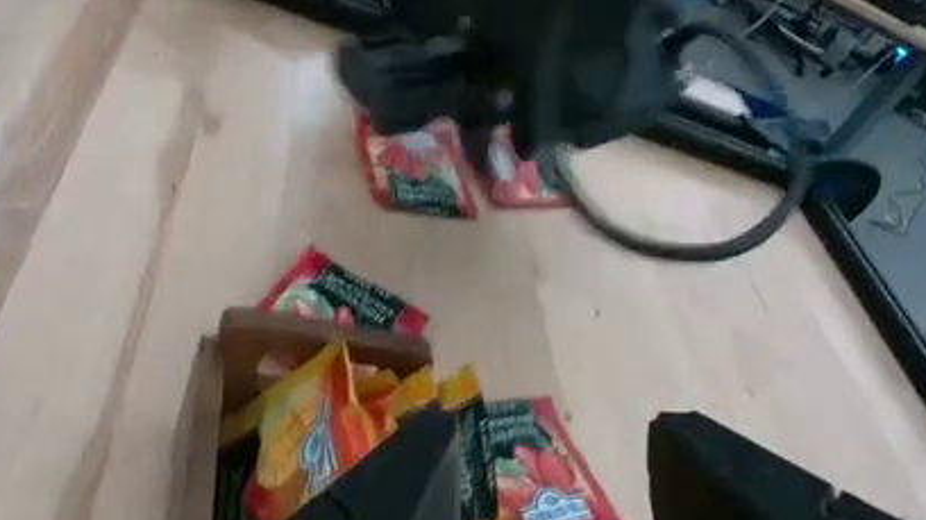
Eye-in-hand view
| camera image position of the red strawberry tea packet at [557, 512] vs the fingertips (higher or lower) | lower |
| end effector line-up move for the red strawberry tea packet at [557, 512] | right: 19 mm / down: 128 mm |
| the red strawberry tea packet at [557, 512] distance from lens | 295 mm |
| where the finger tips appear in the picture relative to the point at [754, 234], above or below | below |
